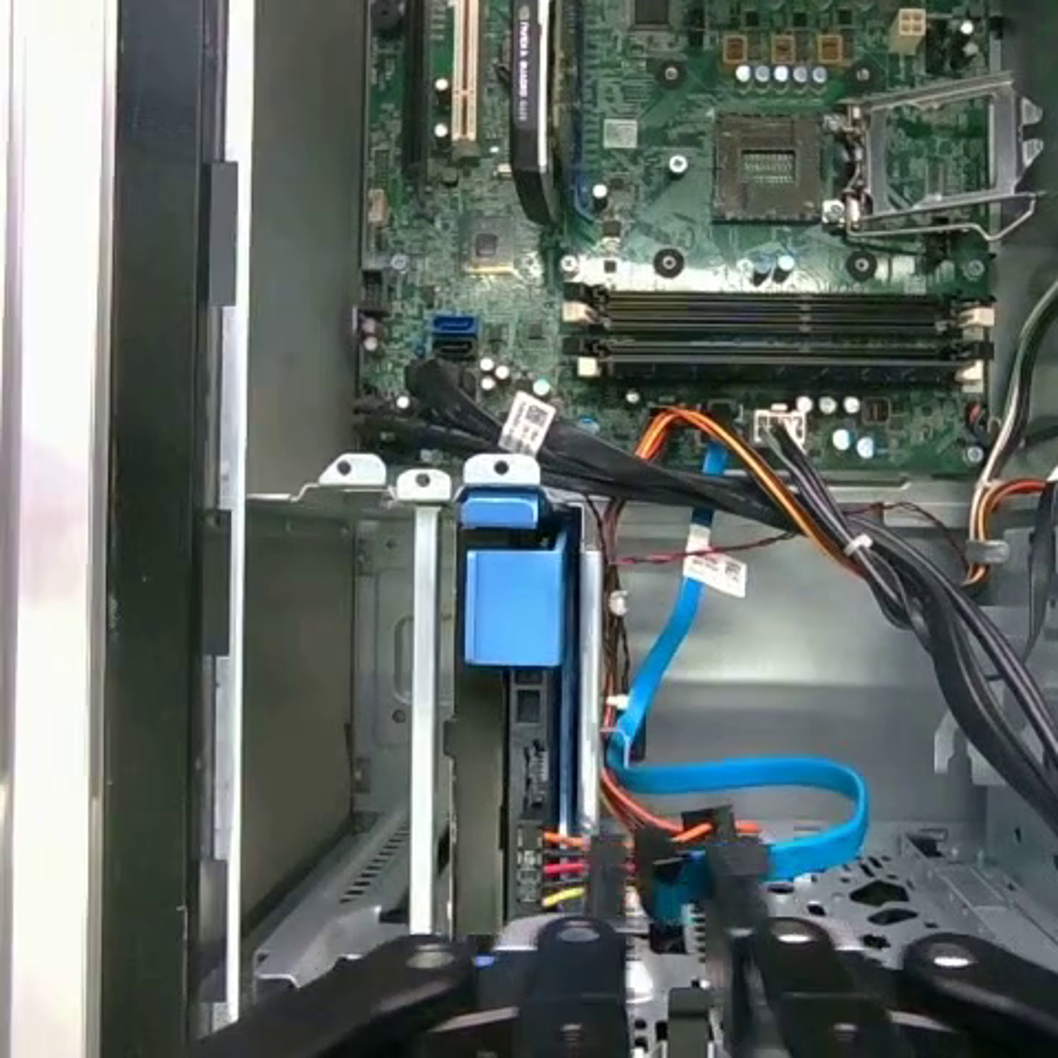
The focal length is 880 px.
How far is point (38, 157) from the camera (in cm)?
36.7
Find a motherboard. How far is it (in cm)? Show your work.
Position in the image: (640, 208)
Endpoints: (364, 215), (992, 240)
Size in the image = √((992 - 364)² + (240 - 215)²) = 628 px
Real size ≈ 24.4 cm
Distance from the camera = focal length × real size / size in the image = 880 × 24.4 / 628 = 34.2 cm
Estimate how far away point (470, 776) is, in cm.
20.4
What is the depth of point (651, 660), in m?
0.29
